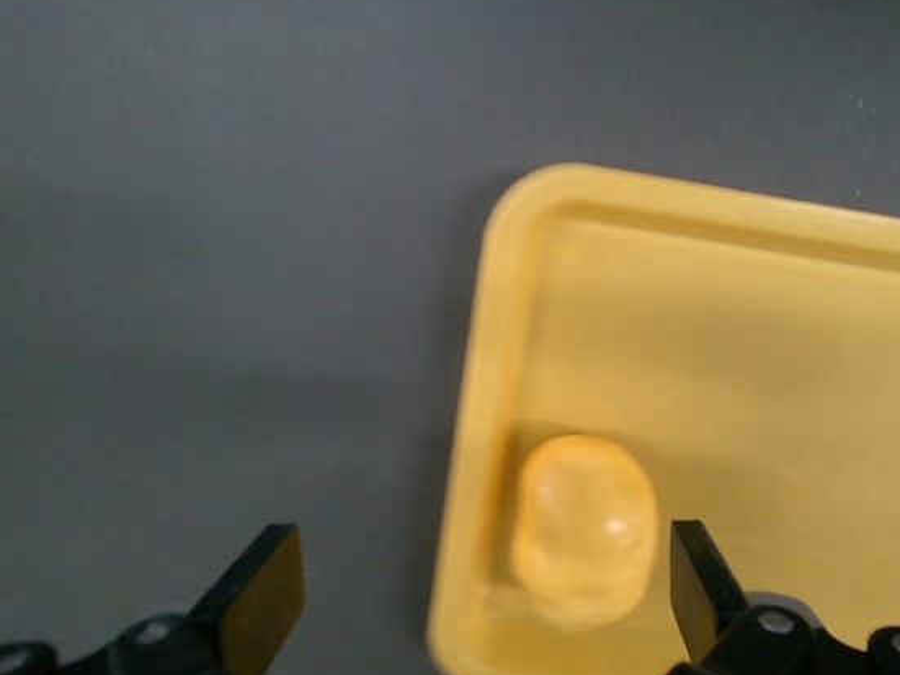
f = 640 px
Question: how far r the fingers from the potato
I need it in inches. Round it.
Answer: 4

